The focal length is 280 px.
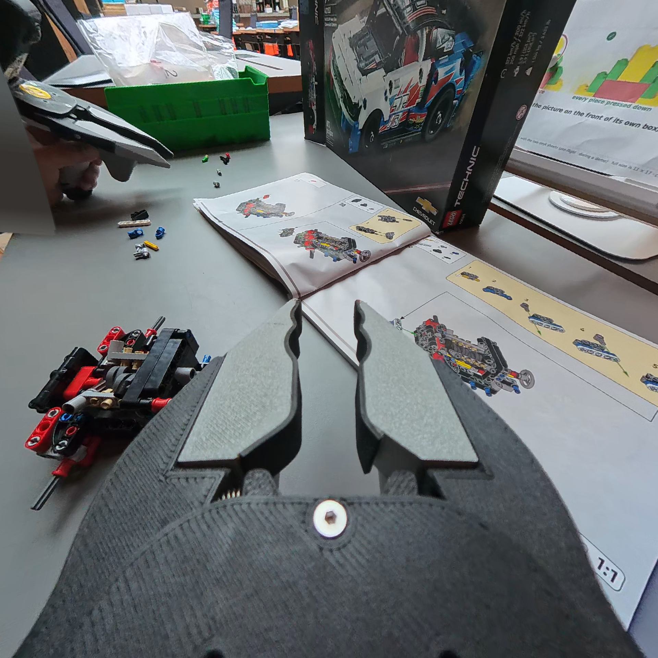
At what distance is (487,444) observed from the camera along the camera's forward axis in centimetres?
6.7

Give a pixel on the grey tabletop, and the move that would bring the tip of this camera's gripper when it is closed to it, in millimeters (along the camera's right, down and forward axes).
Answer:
(220,285), offset (-108, -30, 125)

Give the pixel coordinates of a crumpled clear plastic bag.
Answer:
(153,46)

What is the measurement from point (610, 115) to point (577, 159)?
0.04m

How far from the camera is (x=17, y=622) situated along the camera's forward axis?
4.82 inches

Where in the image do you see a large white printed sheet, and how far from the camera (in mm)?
(598,106), 266 mm

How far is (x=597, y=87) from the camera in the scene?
0.876 ft

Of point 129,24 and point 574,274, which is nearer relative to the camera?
point 574,274

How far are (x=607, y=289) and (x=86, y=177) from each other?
25.56 inches

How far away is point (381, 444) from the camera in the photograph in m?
0.07

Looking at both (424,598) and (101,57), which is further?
(101,57)

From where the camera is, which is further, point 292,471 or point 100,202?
point 100,202

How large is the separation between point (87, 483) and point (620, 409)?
0.33 meters

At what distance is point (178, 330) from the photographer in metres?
0.18

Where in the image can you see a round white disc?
(580, 206)

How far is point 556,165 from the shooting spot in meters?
0.28

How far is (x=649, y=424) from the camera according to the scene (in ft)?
0.57

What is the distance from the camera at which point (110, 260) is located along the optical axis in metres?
0.31

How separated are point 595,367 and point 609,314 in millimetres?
77

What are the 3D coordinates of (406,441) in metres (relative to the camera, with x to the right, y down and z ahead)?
(0.019, 0.027, 0.068)

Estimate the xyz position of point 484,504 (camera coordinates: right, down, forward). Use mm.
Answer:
(31, 35, 56)
